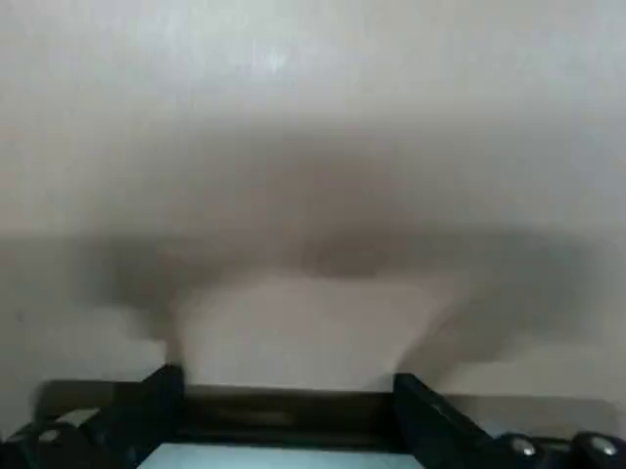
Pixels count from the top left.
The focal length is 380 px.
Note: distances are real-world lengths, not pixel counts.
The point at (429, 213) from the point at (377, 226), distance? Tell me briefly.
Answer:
1.6 cm
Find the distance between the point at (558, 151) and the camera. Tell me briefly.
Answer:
Somewhere near 10.9 cm.
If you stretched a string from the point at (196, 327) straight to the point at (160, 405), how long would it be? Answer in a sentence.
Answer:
It's about 2.6 cm.
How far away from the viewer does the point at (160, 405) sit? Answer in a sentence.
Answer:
The point at (160, 405) sits about 12.2 cm away.
